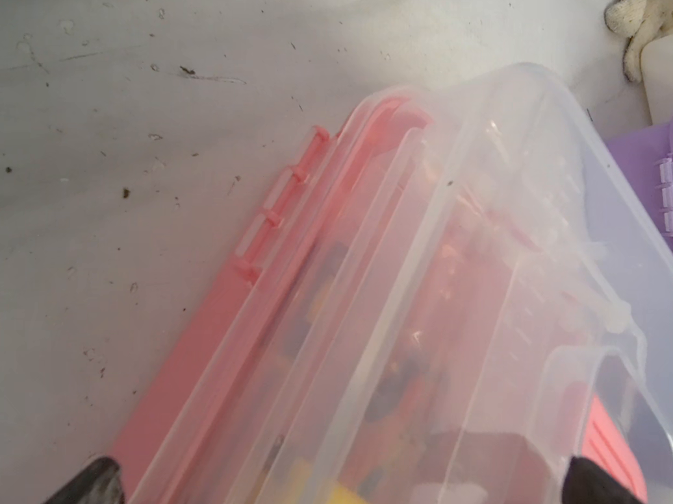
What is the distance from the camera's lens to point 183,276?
0.18m

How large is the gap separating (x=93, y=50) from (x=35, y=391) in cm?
11.5

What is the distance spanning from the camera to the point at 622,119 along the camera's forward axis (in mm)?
399

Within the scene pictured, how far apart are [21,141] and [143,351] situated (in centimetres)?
8.1

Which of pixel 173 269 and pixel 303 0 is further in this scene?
pixel 303 0

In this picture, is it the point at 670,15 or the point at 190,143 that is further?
the point at 670,15

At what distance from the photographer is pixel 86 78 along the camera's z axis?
16.2 cm

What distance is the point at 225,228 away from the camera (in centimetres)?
18.8

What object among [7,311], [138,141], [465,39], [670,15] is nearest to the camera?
[7,311]

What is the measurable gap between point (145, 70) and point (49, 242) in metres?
0.07

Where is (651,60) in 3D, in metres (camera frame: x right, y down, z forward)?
(0.313, -0.178, 0.416)

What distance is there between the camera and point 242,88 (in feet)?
0.64

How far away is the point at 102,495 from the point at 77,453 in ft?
0.27

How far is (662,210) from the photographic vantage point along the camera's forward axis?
0.998 feet

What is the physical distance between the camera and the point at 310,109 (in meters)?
0.21

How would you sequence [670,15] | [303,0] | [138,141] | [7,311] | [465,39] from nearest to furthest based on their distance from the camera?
1. [7,311]
2. [138,141]
3. [303,0]
4. [465,39]
5. [670,15]

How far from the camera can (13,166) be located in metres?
0.15

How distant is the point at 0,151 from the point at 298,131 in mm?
114

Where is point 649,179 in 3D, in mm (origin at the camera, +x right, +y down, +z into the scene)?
(232, -50, 313)

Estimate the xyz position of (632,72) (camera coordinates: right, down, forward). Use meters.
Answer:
(0.287, -0.163, 0.408)

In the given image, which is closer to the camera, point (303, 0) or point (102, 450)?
point (102, 450)

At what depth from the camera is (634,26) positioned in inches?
15.98

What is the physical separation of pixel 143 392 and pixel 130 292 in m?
0.04
